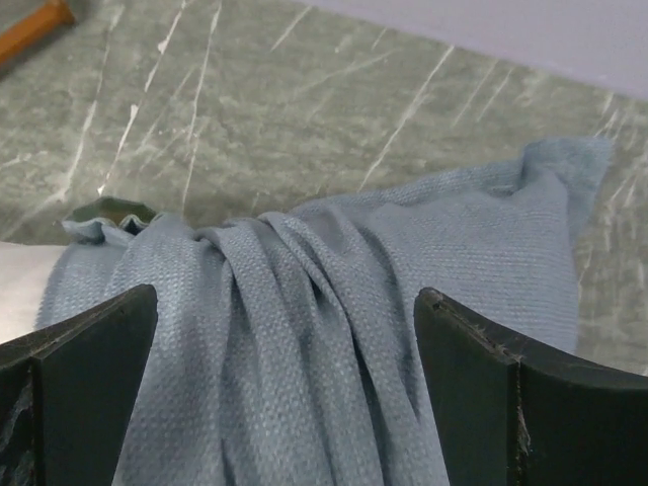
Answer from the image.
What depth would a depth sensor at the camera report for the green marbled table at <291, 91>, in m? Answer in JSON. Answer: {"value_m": 0.423}
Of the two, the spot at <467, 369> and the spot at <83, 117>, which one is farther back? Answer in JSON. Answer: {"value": "spot at <83, 117>"}
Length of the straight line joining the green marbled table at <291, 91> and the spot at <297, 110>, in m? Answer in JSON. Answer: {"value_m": 0.021}
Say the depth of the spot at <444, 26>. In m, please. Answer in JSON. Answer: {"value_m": 0.432}
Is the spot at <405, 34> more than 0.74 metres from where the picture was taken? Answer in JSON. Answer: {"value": false}
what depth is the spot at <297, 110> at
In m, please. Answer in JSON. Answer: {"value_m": 0.419}
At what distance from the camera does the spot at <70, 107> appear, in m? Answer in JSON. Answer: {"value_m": 0.407}
